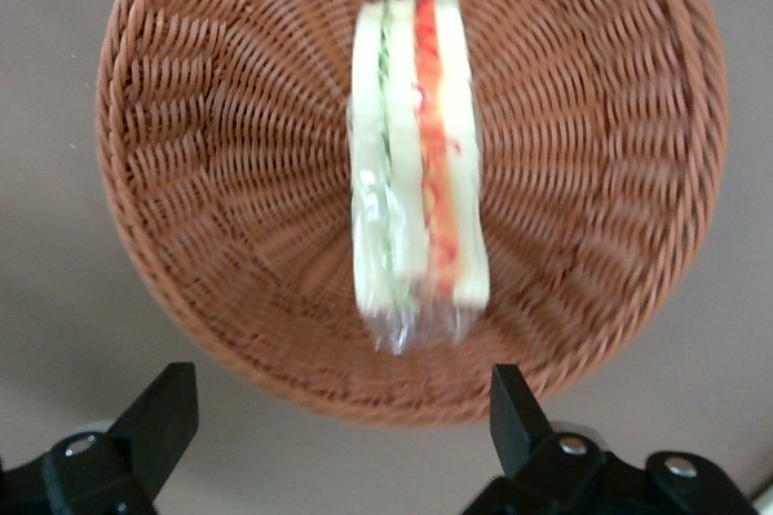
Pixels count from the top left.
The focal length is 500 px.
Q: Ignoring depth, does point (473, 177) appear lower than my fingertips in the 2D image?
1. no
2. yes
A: 1
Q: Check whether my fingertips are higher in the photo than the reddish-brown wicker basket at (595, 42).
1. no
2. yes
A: 1
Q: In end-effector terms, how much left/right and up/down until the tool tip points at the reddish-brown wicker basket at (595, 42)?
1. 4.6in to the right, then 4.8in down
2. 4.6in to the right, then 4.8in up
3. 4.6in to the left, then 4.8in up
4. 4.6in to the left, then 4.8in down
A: 2
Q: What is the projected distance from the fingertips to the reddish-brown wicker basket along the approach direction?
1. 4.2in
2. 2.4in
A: 1
